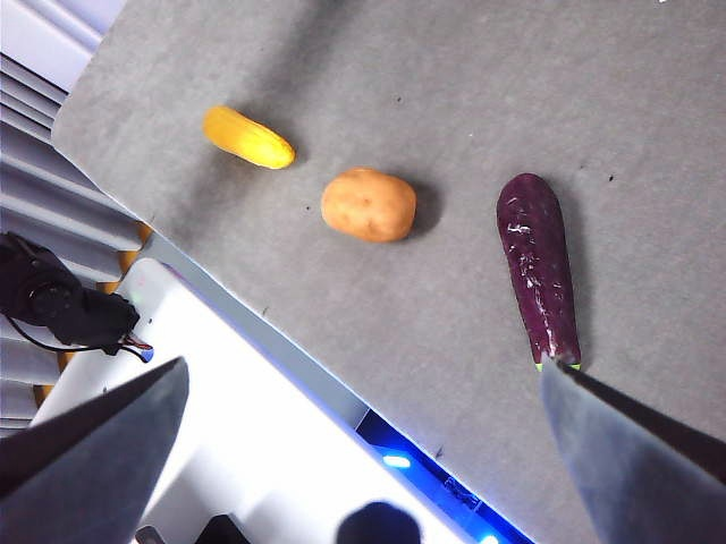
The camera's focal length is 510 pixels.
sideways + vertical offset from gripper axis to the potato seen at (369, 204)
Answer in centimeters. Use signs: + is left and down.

[0.1, 2.9]

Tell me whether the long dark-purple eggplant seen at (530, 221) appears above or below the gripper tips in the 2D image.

above

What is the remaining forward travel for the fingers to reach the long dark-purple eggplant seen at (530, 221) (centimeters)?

24.4

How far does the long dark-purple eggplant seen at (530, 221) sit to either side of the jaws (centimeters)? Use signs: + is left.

-11.6

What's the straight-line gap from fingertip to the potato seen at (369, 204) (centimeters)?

29.9

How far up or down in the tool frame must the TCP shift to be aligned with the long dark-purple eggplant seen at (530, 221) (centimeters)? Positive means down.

2.9

